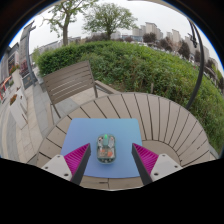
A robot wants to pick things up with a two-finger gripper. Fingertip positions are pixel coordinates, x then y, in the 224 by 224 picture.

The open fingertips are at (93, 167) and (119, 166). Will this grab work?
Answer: No

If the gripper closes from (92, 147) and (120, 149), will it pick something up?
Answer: Yes

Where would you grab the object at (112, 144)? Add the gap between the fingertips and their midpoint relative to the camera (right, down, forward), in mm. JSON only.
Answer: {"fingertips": [[93, 148], [119, 148]], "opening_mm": 76, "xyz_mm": [-17, 108, 240]}

